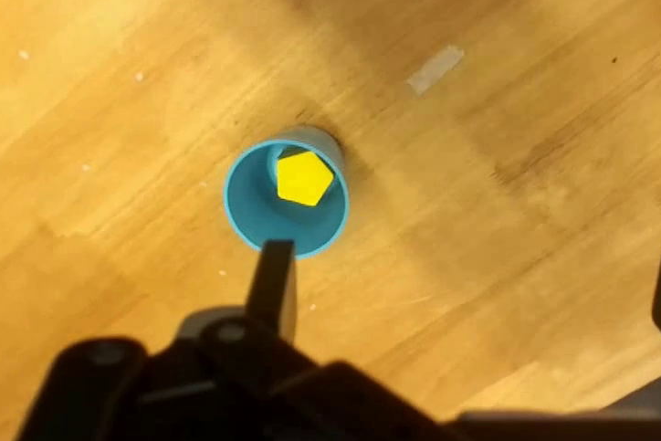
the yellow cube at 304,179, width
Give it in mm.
40
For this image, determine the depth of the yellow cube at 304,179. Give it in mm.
460
